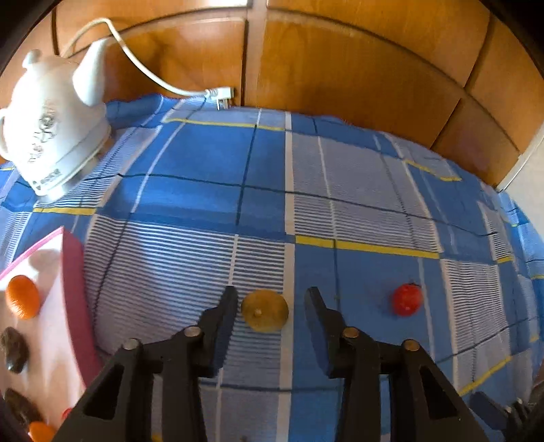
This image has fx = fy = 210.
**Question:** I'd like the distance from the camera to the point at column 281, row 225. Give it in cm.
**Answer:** 16.5cm.

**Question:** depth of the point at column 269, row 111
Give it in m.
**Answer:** 0.263m.

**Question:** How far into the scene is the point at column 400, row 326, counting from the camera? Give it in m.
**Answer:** 0.132m.

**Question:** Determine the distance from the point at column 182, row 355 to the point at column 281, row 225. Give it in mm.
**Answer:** 123mm.

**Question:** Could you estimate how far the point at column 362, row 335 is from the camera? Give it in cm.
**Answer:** 7.3cm.

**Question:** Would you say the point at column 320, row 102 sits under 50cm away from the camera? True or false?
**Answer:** True.

